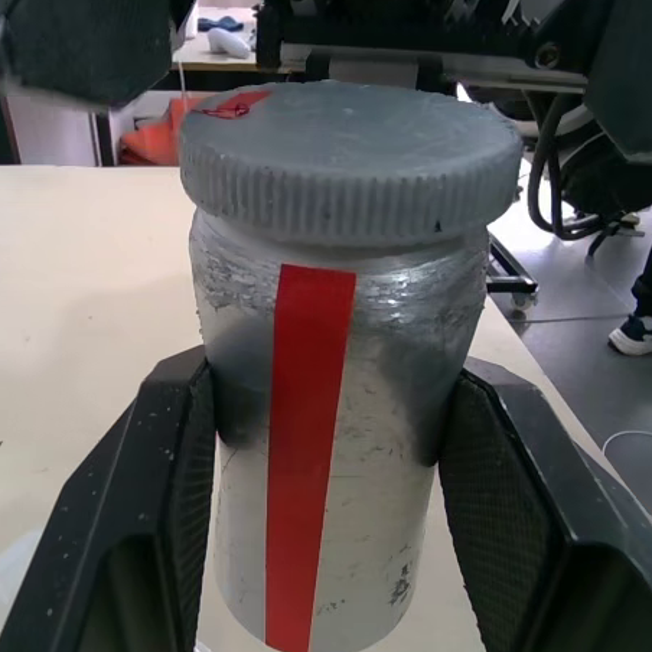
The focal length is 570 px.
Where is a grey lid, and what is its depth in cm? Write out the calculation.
Location: (328, 162)
Edges: (181, 150), (517, 178)
Span in pixels = sqrt((517 - 181)^2 + (178 - 150)^2) = 337 px
Real span ≈ 4.1 cm
Depth = focal length * real span / span in pixels = 570 * 4.1 / 337 = 6.9 cm
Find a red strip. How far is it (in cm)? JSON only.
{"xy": [315, 297], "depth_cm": 6.9}
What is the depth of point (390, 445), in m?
0.081
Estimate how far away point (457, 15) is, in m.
0.110
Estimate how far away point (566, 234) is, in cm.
37.3
